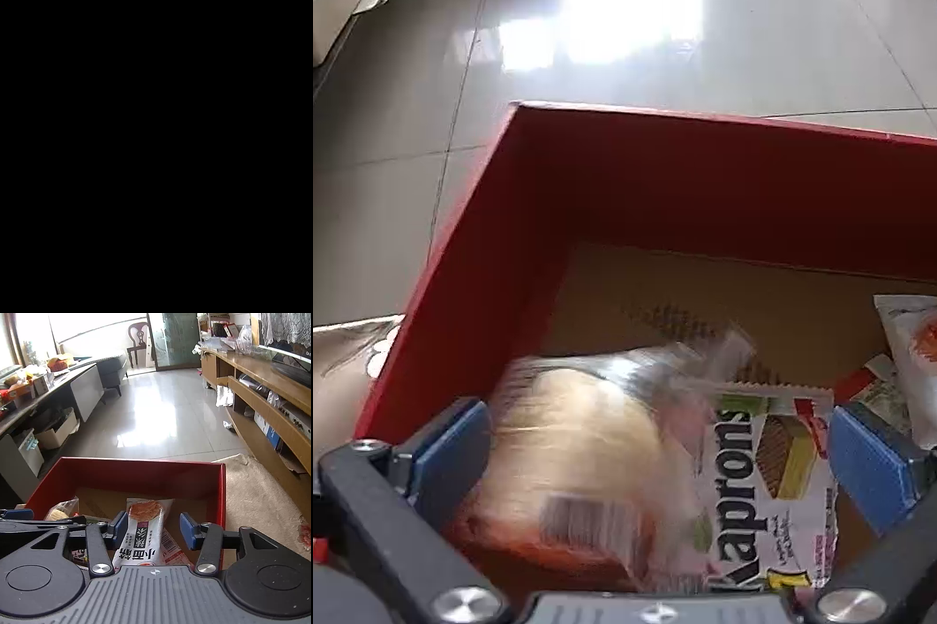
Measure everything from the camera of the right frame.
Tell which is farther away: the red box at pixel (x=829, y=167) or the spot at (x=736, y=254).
the spot at (x=736, y=254)
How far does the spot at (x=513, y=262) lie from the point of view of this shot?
approx. 9.2in
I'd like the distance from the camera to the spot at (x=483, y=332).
approx. 8.6in
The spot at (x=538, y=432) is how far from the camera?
approx. 7.1in
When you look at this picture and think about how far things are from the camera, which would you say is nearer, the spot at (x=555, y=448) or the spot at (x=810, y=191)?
the spot at (x=555, y=448)
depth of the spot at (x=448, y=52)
approx. 32.9in
